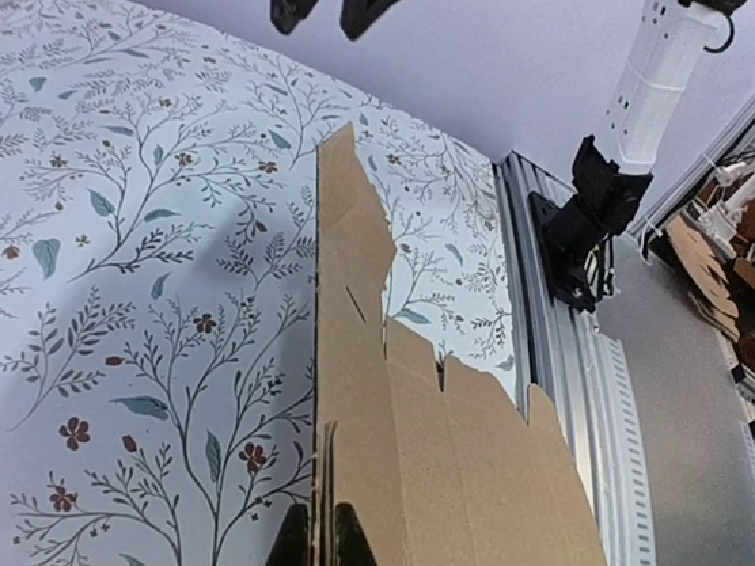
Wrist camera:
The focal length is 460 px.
| sideways and up-down fingertip shift to the sheet @ x=103, y=197 | 16 centimetres left, 2 centimetres up. |
| the cardboard @ x=466, y=496 lateral side relative to the gripper | Right. |
| end effector to the sheet @ x=103, y=197 axial | 25 centimetres. |
